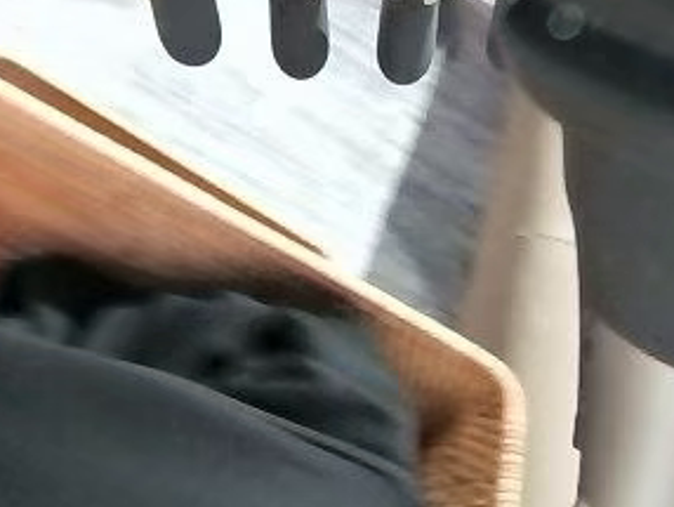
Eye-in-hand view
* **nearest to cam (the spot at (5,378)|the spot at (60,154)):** spot at (5,378)
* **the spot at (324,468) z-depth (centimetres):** 27.1
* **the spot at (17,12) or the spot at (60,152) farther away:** spot at (17,12)
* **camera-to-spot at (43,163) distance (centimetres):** 31.4
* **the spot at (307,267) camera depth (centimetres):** 31.5
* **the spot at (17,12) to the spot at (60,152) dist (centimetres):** 37.9
